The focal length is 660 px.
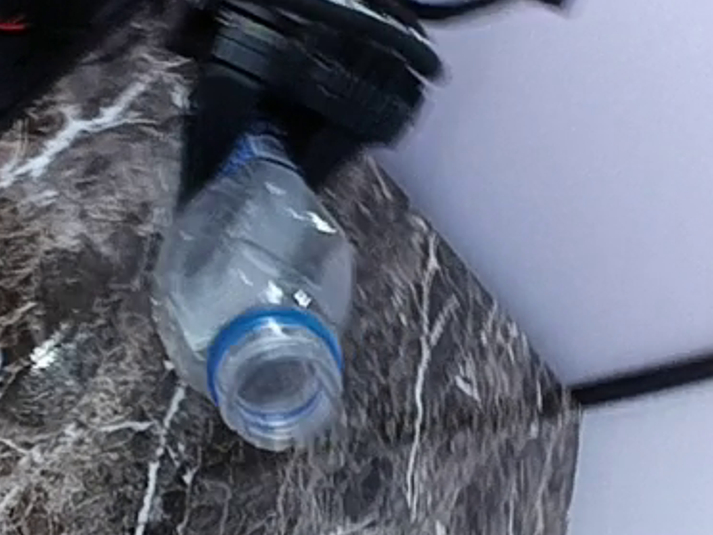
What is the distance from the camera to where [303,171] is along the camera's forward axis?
0.245 m

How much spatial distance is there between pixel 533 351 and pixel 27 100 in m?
0.608

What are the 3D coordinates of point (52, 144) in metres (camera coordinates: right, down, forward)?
(-0.188, -0.080, 0.377)

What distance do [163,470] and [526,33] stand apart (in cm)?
45.5

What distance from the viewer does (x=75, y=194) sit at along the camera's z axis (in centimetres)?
37.9

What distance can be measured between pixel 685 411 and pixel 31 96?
0.784 metres

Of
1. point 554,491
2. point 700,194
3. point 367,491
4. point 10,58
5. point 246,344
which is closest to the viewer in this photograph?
point 246,344

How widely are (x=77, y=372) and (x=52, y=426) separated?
35mm

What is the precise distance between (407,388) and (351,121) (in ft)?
1.355

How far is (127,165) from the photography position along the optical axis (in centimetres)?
41.5

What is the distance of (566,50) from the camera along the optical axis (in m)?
0.543

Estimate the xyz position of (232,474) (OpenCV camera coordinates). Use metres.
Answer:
(-0.080, 0.133, 0.403)

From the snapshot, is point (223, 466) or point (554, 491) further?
point (554, 491)

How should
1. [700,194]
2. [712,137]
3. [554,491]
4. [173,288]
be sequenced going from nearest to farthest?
[173,288]
[712,137]
[700,194]
[554,491]

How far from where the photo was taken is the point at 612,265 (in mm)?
702

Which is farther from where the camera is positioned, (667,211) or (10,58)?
(667,211)

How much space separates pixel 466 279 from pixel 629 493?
0.342 metres

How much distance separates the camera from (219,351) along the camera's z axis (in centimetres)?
14.1

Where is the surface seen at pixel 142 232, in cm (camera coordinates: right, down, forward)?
(-13.7, -2.4, 40.9)

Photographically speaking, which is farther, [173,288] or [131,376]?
[131,376]

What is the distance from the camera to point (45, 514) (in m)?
0.304

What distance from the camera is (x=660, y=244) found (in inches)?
26.06

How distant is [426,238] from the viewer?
0.653 m
